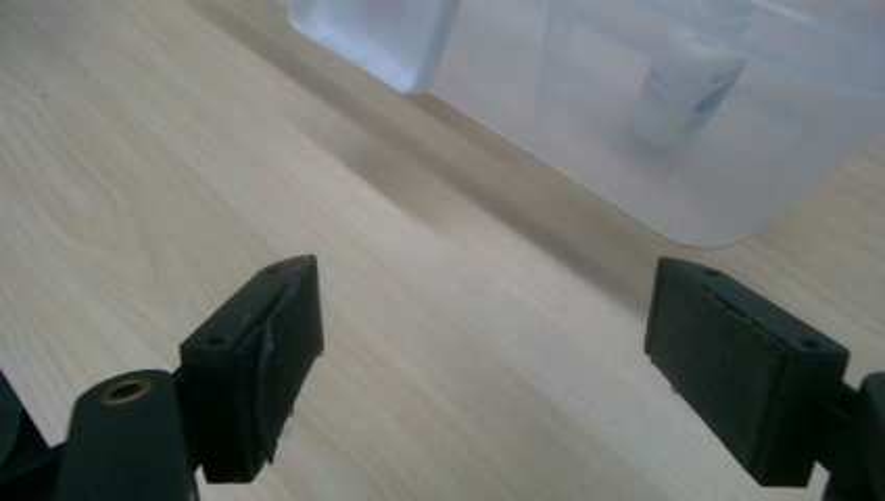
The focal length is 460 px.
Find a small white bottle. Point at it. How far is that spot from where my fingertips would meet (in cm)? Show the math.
Where the fingertips would meet: pixel (477, 276), depth ≈ 11.2 cm
Small white bottle: pixel (696, 67), depth ≈ 16.0 cm
Ahead = object depth − fingertip depth = 16.0 − 11.2 = 4.8 cm
Right of the fingertips ≈ 8.1 cm
Down from the fingertips ≈ -7.1 cm
Distance = √(ahead² + right² + down²) = √(4.8² + 8.1² + (-7.1)²) = 11.8 cm
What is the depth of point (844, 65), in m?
0.21
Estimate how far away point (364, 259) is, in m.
0.19
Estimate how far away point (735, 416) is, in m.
0.07
